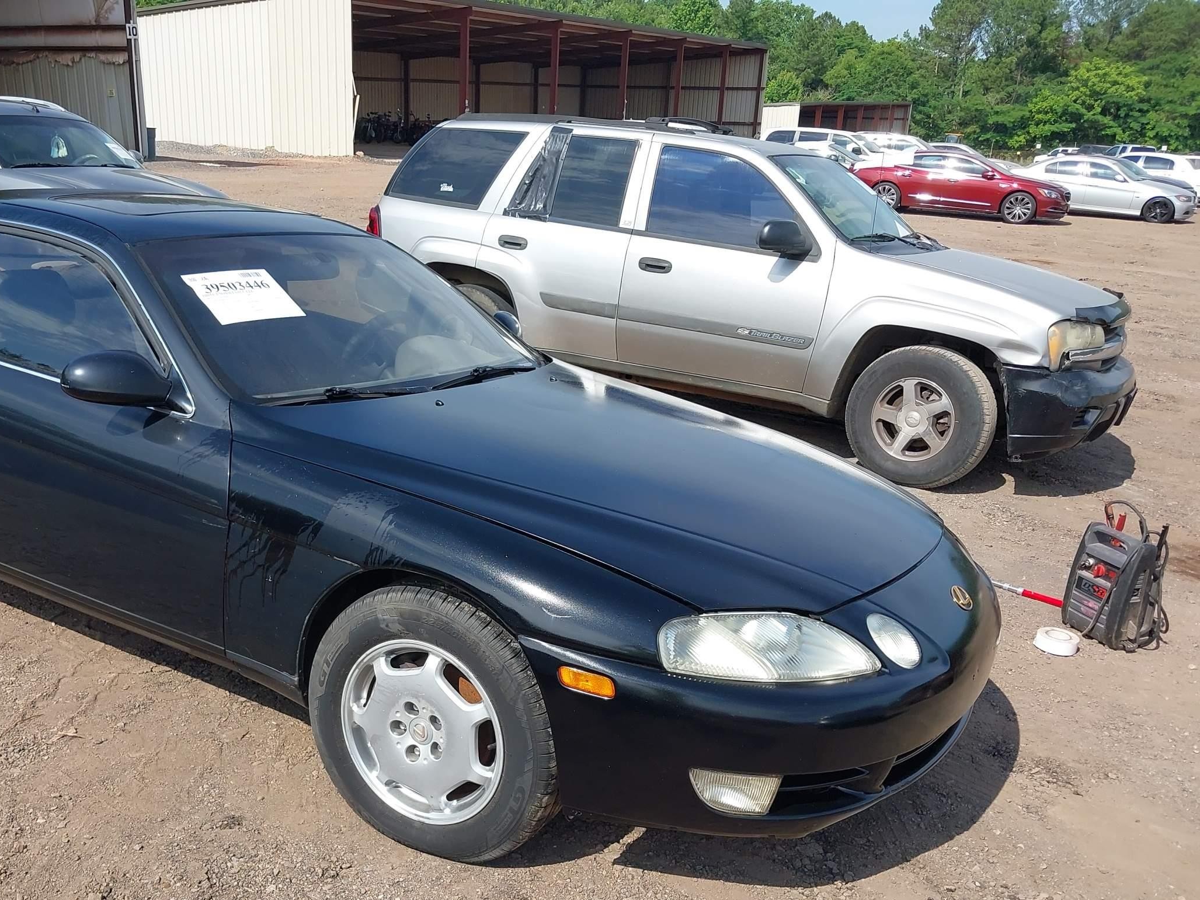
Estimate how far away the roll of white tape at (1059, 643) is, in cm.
451.2
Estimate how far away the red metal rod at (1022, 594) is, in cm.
491.8
